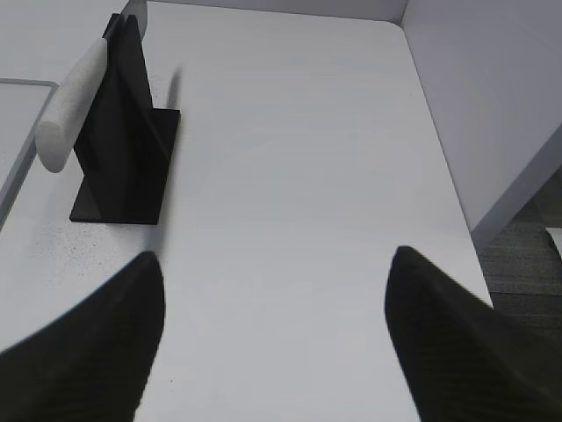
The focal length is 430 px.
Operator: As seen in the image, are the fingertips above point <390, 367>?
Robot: Yes.
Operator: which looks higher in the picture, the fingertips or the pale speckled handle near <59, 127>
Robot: The pale speckled handle near <59, 127> is higher in the picture.
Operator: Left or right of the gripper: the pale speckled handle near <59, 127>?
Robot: Looks like left.
